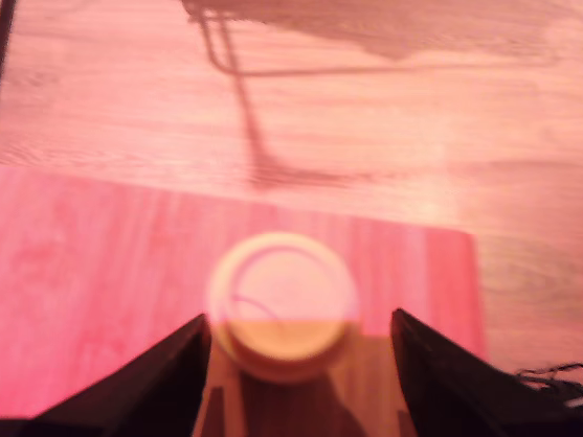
The camera is separated from the table seen at column 67, row 269 by 148 mm.
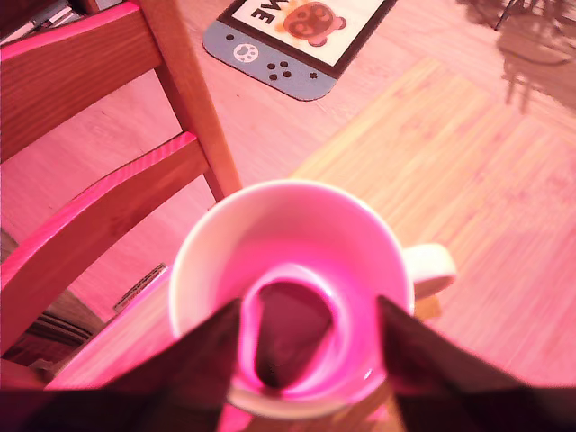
The camera is separated from pixel column 357, row 66 by 1244 mm.
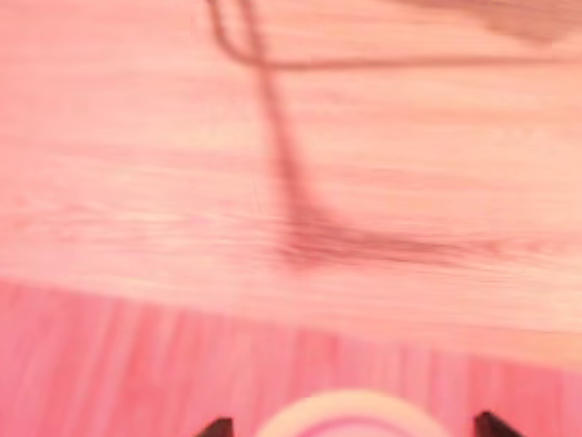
The camera is separated from pixel column 304, row 275 by 1023 mm.
